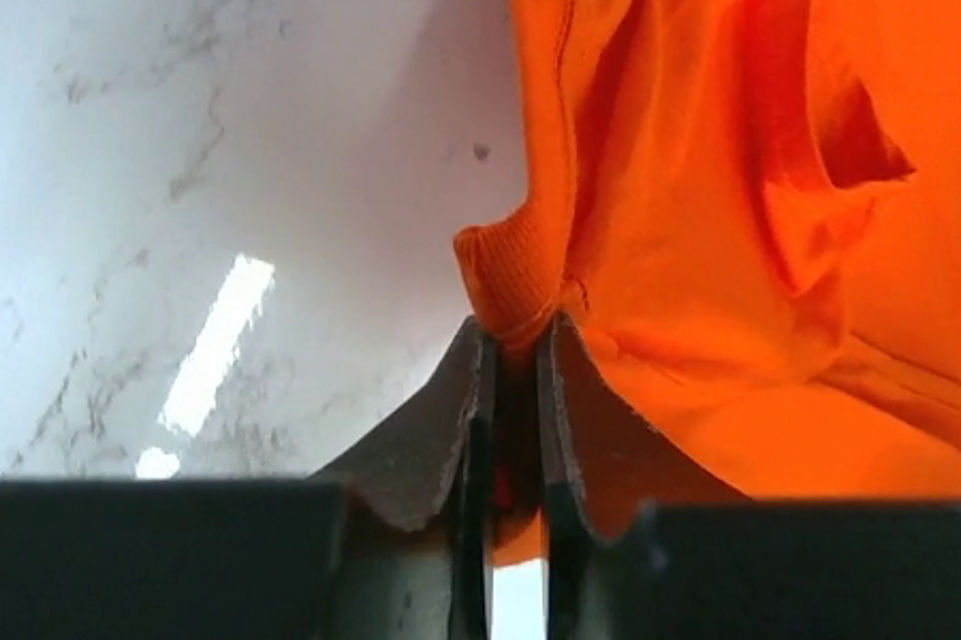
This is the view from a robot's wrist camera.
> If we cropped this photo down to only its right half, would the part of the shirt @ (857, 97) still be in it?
yes
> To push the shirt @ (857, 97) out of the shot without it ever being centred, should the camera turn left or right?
left
